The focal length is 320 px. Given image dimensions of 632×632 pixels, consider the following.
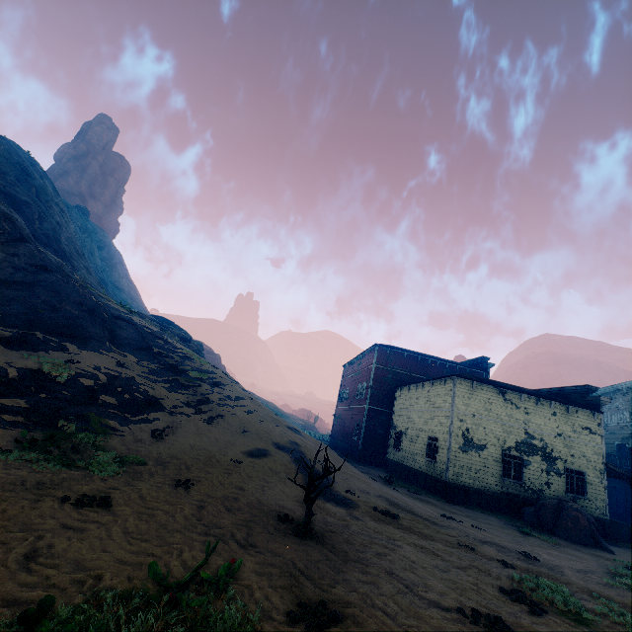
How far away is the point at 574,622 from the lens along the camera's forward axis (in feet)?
19.7

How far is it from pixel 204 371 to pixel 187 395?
399 cm

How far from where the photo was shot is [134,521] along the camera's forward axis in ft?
18.9

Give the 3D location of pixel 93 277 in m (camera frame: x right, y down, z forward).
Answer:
(-22.43, -3.83, 31.83)

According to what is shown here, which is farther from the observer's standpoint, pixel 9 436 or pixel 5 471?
pixel 9 436

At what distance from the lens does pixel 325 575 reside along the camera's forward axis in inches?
217

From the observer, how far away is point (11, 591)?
3.42 metres

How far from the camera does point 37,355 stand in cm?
1315

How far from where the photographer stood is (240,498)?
8.73 meters

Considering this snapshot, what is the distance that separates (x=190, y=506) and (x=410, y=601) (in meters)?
4.90

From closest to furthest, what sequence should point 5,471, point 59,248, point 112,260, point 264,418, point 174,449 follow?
point 5,471
point 174,449
point 264,418
point 59,248
point 112,260

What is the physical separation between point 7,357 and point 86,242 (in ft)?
164

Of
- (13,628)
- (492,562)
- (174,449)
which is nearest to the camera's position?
(13,628)

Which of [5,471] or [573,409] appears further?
[573,409]

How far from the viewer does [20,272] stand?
17125 millimetres

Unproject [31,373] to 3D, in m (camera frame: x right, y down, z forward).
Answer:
(-10.04, 2.04, 11.14)

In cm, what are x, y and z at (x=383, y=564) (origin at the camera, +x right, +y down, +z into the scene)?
(141, 517, 657)

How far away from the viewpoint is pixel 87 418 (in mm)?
10938

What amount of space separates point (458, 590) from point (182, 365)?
695 inches

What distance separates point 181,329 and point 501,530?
3836 centimetres

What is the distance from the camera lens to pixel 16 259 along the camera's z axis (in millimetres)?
17422

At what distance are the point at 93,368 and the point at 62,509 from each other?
30.9 ft

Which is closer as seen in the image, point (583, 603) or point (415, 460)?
point (583, 603)
